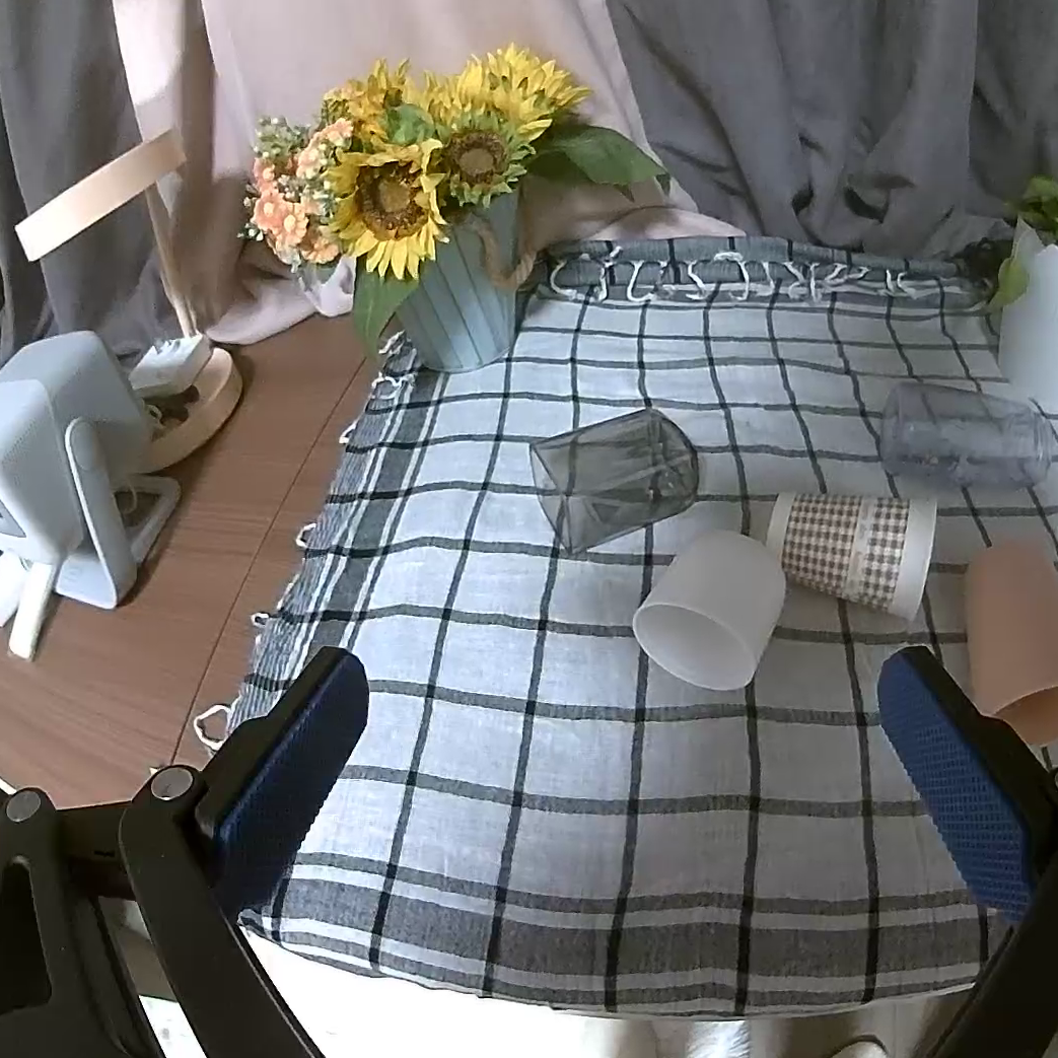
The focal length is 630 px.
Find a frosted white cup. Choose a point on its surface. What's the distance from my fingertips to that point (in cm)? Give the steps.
Where the fingertips would meet: pixel (621, 637), depth ≈ 13.1 cm
Frosted white cup: pixel (706, 621), depth ≈ 28.7 cm
Ahead = object depth - fingertip depth = 28.7 - 13.1 = 15.6 cm
Right of the fingertips ≈ 4.0 cm
Down from the fingertips ≈ 3.4 cm
Total distance = sqrt(ahead^2 + right^2 + down^2) = sqrt(15.6^2 + 4.0^2 + 3.4^2) = 16.5 cm
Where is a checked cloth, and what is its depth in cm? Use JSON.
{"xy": [559, 823], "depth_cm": 27.4}
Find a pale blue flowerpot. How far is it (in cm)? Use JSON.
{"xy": [457, 319], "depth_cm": 50.0}
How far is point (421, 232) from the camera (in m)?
0.369
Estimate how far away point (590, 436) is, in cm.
39.0
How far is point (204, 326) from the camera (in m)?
0.625
